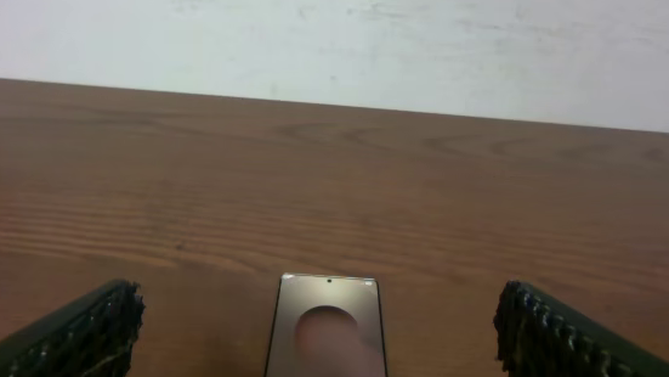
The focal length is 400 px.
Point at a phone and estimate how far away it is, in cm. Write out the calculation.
Location: (326, 347)
Edges: (272, 327), (381, 327)
Apparent span = 381 − 272 = 109 px
Actual span ≈ 7.8 cm
Depth = focal length × actual span ÷ apparent span = 400 × 7.8 ÷ 109 = 28.6 cm
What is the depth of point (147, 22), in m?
0.569
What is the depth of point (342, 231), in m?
0.371
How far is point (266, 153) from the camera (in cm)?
47.9
